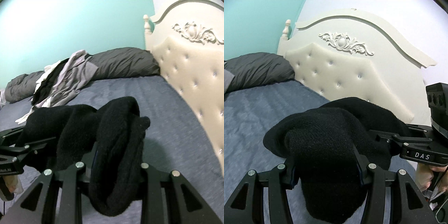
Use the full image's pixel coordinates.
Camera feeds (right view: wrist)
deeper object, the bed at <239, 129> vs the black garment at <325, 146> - the bed
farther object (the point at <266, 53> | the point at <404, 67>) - the point at <266, 53>
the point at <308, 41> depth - 63.1 centimeters
